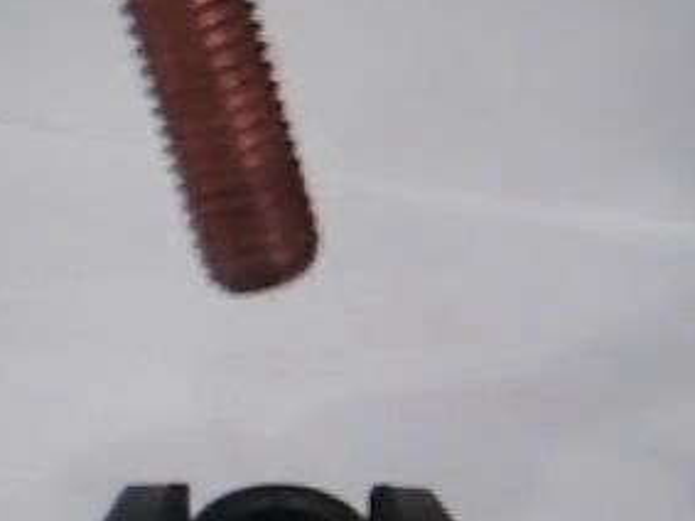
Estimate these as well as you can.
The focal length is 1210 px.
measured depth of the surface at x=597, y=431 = 54.9 centimeters
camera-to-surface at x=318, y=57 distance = 74.0 centimeters
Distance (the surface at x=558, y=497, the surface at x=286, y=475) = 11.2 centimeters
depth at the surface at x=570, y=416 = 55.8 centimeters
